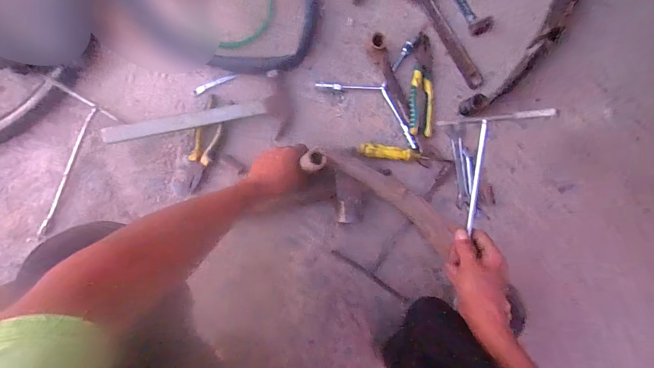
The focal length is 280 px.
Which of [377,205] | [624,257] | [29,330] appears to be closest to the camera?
[29,330]

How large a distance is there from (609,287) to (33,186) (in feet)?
4.318

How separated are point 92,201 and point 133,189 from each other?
8.1cm

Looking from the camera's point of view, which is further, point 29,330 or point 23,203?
point 23,203

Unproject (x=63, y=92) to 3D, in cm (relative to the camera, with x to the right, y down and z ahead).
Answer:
(-48.3, -16.8, 51.8)

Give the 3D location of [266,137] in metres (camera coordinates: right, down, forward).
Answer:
(-0.118, -0.092, 0.553)

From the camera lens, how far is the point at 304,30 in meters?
0.554

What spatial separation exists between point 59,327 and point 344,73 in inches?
21.18

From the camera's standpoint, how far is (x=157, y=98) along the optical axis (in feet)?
1.844

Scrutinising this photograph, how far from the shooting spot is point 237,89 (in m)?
0.558

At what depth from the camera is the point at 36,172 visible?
552 millimetres

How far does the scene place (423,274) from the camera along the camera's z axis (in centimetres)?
57.5

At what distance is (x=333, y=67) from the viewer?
0.563m

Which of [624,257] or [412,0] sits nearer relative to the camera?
[412,0]

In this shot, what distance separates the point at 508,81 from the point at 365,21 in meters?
0.312

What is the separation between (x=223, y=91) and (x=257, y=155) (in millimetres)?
143

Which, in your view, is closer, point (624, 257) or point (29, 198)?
point (29, 198)

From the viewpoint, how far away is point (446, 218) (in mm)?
574

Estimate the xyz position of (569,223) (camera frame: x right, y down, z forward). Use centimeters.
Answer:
(52.5, 8.6, 61.2)

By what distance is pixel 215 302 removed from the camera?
1.798 ft

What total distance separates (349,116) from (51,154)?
58.9 centimetres

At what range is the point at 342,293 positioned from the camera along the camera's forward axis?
572 millimetres

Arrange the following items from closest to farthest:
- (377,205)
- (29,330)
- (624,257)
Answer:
(29,330) < (377,205) < (624,257)
